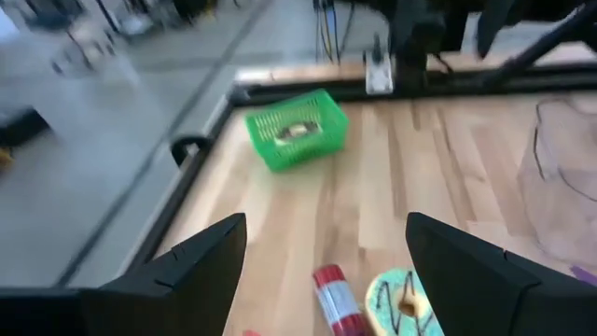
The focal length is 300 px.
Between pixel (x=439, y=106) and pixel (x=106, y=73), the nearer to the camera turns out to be pixel (x=439, y=106).
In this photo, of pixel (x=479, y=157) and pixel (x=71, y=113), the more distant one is pixel (x=71, y=113).
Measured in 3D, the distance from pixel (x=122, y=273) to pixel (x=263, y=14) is 13.1 ft.
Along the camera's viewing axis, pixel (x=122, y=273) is 1.2 ft out.
